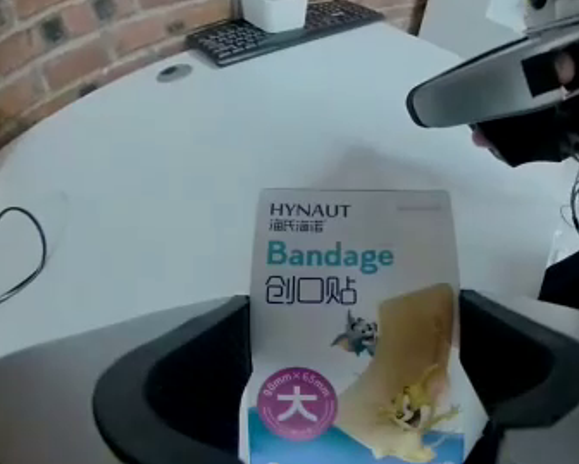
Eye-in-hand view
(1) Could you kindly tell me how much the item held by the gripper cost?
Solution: I'm afraid the photo doesn't show what it cost, so I can't tell.
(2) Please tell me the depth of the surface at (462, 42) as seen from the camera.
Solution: 26.3 inches
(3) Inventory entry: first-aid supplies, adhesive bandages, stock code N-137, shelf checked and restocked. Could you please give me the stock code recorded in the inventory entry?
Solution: N-137
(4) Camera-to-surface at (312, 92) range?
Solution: 12.5 inches
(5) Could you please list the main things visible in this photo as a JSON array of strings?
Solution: ["bandage box", "white table", "keyboard", "white container", "brick wall", "black cable", "gripper jaws", "grey and black device"]
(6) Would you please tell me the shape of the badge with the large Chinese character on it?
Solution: Round, like a circle
